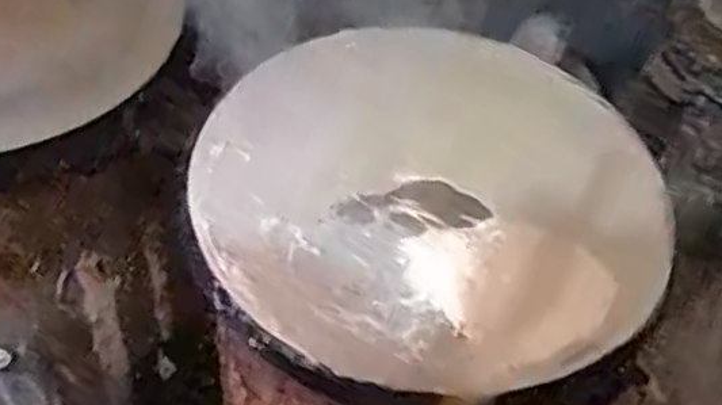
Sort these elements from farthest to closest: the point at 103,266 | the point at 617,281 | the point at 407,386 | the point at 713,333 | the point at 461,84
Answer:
the point at 713,333 > the point at 103,266 > the point at 461,84 > the point at 617,281 > the point at 407,386

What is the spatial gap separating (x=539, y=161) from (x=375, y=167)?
15.6 centimetres

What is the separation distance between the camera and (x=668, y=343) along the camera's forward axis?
1.47 m

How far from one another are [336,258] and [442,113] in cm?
21.2

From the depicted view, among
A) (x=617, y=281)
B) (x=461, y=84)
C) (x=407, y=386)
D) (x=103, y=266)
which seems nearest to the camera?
(x=407, y=386)

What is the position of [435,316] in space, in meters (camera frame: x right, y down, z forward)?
(0.052, 0.080, 0.617)

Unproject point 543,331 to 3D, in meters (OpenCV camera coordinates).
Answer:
(0.130, 0.092, 0.628)

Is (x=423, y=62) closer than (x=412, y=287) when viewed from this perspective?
No

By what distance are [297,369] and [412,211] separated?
0.15m

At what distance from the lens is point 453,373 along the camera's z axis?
595 mm

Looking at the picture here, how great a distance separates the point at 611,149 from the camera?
73.2 cm

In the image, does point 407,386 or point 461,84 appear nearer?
point 407,386

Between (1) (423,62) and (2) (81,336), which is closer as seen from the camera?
(1) (423,62)

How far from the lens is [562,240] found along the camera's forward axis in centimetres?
66.6

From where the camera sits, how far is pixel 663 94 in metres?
1.46

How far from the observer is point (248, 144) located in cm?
70.5

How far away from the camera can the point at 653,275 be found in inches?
25.63

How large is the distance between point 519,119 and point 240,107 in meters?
0.24

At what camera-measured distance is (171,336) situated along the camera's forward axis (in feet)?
3.36

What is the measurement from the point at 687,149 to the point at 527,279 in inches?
38.35

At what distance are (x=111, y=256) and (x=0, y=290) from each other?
108mm

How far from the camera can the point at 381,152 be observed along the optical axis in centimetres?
71.9

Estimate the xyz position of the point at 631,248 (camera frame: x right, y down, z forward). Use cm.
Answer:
(20.6, 3.5, 67.4)
